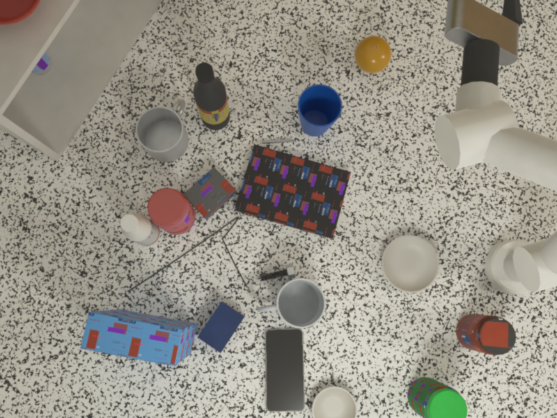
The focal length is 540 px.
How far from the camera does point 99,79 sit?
112.6 centimetres

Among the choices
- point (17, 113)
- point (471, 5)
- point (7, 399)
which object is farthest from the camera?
point (17, 113)

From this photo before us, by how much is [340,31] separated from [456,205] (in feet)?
1.455

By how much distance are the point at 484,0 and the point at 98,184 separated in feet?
3.008

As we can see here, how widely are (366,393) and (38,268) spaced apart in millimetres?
686

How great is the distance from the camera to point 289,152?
44.36 inches

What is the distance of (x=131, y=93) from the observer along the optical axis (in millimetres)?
1137

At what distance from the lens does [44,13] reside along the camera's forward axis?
2.868ft

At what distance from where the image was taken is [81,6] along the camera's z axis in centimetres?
115.0

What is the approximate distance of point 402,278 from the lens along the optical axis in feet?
3.570

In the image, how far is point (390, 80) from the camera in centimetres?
115.9

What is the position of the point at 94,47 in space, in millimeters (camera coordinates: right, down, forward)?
(-384, -338, 1137)

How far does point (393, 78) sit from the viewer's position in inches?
45.66

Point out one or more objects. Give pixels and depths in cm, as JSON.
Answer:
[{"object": "jar", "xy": [171, 211], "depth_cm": 96.9}, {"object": "cup", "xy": [319, 109], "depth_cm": 113.1}, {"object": "mug", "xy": [163, 132], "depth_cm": 112.1}, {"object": "bowl", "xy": [410, 264], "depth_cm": 109.3}]

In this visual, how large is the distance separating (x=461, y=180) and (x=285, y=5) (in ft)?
1.740

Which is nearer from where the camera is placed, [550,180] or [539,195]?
[550,180]

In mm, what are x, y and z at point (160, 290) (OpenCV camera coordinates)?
(-233, 160, 1074)

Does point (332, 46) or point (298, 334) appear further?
point (332, 46)
